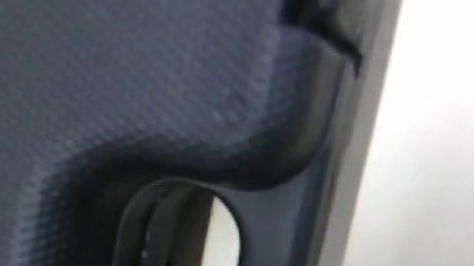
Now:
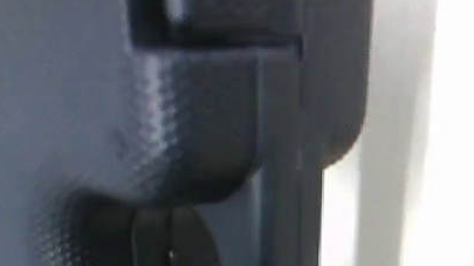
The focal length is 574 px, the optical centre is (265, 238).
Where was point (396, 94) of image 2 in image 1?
out of view
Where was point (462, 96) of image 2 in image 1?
out of view
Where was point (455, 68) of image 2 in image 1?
out of view
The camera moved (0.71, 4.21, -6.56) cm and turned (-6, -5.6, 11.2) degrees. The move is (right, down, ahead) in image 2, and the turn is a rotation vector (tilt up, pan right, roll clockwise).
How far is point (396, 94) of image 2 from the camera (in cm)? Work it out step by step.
Same point in image 1: out of view, so can't triangulate
Depth ≈ 19.7 cm
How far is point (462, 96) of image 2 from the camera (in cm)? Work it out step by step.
Same point in image 1: out of view, so can't triangulate
Depth ≈ 18.9 cm
